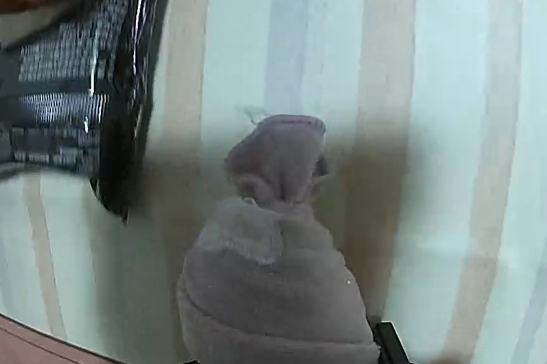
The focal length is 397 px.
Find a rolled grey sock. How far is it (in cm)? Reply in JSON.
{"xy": [278, 296], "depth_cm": 9.0}
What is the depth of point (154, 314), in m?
0.136
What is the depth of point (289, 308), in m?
0.090
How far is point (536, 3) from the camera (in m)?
0.081
